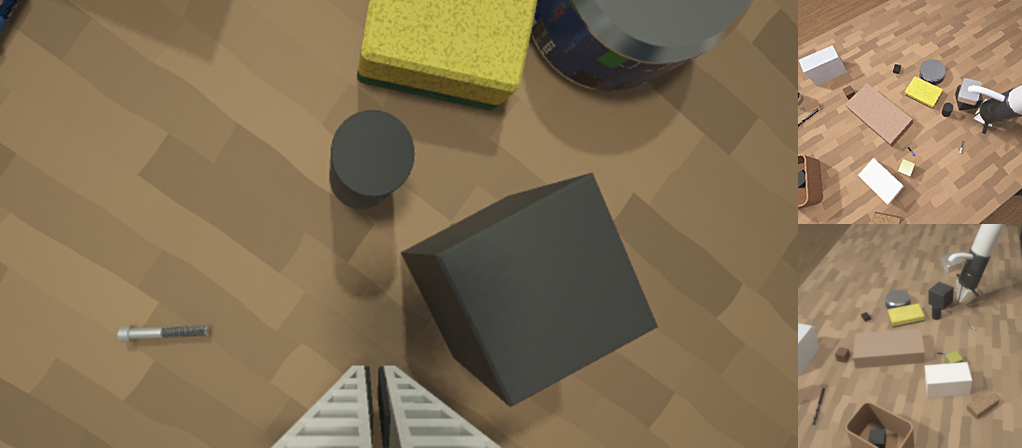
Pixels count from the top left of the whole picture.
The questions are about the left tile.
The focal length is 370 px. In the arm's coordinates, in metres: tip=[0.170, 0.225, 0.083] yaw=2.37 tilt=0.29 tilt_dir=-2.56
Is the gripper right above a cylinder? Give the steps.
Cylinder: pixel (370, 158)
Going straight down, the gripper lands at: (364, 356)
Error right in the picture ~ -0.005 m
Error up in the picture ~ 0.084 m
Picture right, in the arm's axes = (cos(yaw), sin(yaw)) = (cos(2.37), sin(2.37)) = (-0.717, 0.697)
Picture up, in the arm's axes = (-sin(yaw), cos(yaw)) = (-0.697, -0.717)
Move = error right * picture right + error up * picture up = -0.005 * (-0.717, 0.697) + 0.084 * (-0.697, -0.717) = (-0.055, -0.064) m
Target = tip + move = (0.170, 0.225) + (-0.055, -0.064) = (0.115, 0.161) m
Distance to move = sqrt((-0.055)**2 + (-0.064)**2) = 0.084 m
Lined up (within 0.02 m)? 0.084 >= 0.02, so no
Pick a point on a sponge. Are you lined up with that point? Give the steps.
Sponge: pixel (451, 20)
Going straight down, the gripper lands at: (364, 356)
Error right in the picture ~ 0.030 m
Error up in the picture ~ 0.142 m
Picture right, in the arm's axes = (cos(yaw), sin(yaw)) = (cos(2.37), sin(2.37)) = (-0.717, 0.697)
Picture up, in the arm's axes = (-sin(yaw), cos(yaw)) = (-0.697, -0.717)
Move = error right * picture right + error up * picture up = 0.030 * (-0.717, 0.697) + 0.142 * (-0.697, -0.717) = (-0.120, -0.081) m
Target = tip + move = (0.170, 0.225) + (-0.120, -0.081) = (0.050, 0.144) m
Distance to move = sqrt((-0.120)**2 + (-0.081)**2) = 0.145 m
Lined up (within 0.02 m)? 0.145 >= 0.02, so no
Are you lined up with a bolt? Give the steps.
Bolt: pixel (160, 333)
Going straight down, the gripper lands at: (364, 356)
Error right in the picture ~ -0.093 m
Error up in the picture ~ 0.014 m
Picture right, in the arm's axes = (cos(yaw), sin(yaw)) = (cos(2.37), sin(2.37)) = (-0.717, 0.697)
Picture up, in the arm's axes = (-sin(yaw), cos(yaw)) = (-0.697, -0.717)
Move = error right * picture right + error up * picture up = -0.093 * (-0.717, 0.697) + 0.014 * (-0.697, -0.717) = (0.057, -0.075) m
Target = tip + move = (0.170, 0.225) + (0.057, -0.075) = (0.227, 0.150) m
Distance to move = sqrt(0.057**2 + (-0.075)**2) = 0.094 m
Lined up (within 0.02 m)? 0.094 >= 0.02, so no
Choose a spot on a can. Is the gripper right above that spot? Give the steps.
Can: pixel (639, 7)
Going straight down, the gripper lands at: (364, 356)
Error right in the picture ~ 0.100 m
Error up in the picture ~ 0.144 m
Picture right, in the arm's axes = (cos(yaw), sin(yaw)) = (cos(2.37), sin(2.37)) = (-0.717, 0.697)
Picture up, in the arm's axes = (-sin(yaw), cos(yaw)) = (-0.697, -0.717)
Move = error right * picture right + error up * picture up = 0.100 * (-0.717, 0.697) + 0.144 * (-0.697, -0.717) = (-0.172, -0.034) m
Target = tip + move = (0.170, 0.225) + (-0.172, -0.034) = (-0.002, 0.191) m
Distance to move = sqrt((-0.172)**2 + (-0.034)**2) = 0.175 m
Lined up (within 0.02 m)? 0.175 >= 0.02, so no
